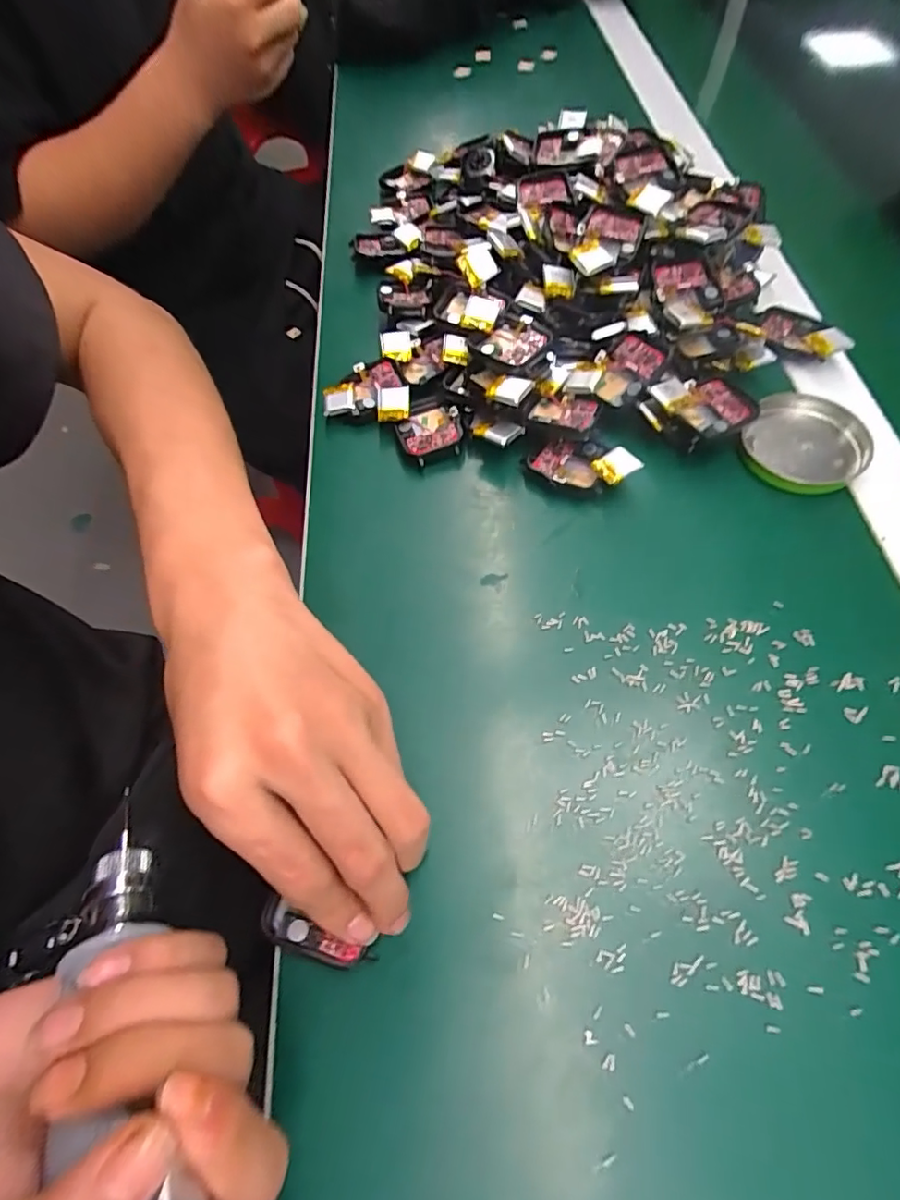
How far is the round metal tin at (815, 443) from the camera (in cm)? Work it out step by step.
Edge pixels: (740, 444), (874, 444)
Real size: about 7.5 cm
Size in the image = 874 - 740 = 134 px
Focal length: about 550 px
Distance from the camera = focal length * real size / size in the image = 550 * 7.5 / 134 = 30.8 cm
